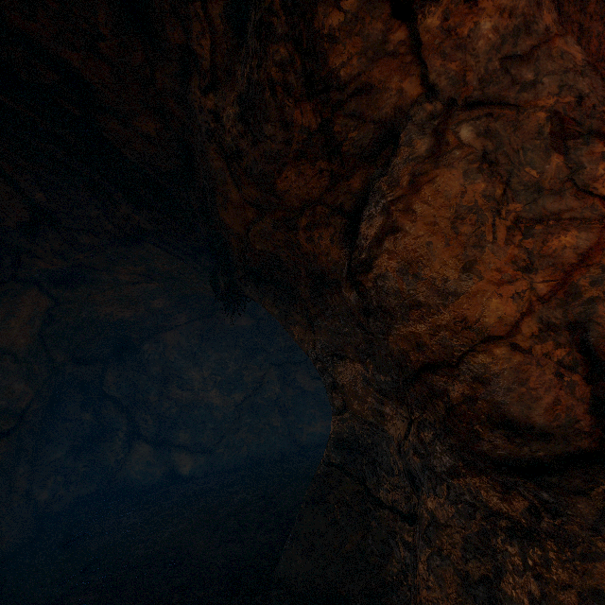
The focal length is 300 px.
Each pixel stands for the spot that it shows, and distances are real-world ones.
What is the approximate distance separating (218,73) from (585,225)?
8.08 ft

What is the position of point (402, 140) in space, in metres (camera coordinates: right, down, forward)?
(0.56, -0.91, 1.71)

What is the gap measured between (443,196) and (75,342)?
7.51 meters

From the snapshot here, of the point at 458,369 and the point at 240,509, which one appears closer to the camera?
the point at 458,369

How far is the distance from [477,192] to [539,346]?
0.78 meters

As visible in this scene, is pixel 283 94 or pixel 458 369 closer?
pixel 458 369

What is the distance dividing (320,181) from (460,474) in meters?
2.10

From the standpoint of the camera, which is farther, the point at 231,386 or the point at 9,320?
the point at 231,386

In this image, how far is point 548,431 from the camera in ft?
4.48

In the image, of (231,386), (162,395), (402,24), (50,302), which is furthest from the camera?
(231,386)

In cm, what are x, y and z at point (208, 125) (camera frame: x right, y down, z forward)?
(-77, -145, 247)

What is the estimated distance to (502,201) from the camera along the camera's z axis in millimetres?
1480

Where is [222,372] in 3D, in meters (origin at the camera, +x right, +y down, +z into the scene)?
(-2.39, 2.11, 9.05)

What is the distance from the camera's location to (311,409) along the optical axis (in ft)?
30.2

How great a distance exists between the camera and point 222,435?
8.44 metres

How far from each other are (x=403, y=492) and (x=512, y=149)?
2.82 m

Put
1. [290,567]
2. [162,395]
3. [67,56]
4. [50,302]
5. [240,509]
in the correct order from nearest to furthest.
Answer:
[67,56] < [290,567] < [240,509] < [50,302] < [162,395]

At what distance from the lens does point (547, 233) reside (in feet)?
4.75

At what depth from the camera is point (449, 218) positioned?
1.50 metres

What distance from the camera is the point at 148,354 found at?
8.01 meters

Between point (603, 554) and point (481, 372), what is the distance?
0.84m

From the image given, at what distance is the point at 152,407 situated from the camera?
8.22m

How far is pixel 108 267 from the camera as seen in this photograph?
568 cm
